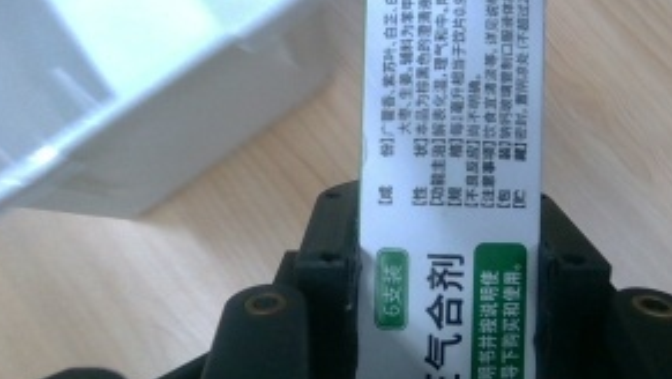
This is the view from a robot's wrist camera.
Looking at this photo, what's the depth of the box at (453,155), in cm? 8.3 cm
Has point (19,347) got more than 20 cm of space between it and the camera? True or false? true
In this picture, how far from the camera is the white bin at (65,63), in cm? 32.1 cm
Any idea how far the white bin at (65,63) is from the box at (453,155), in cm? 31.0 cm
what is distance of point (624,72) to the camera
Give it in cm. 29.5 cm
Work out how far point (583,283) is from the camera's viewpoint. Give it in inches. 3.0 in
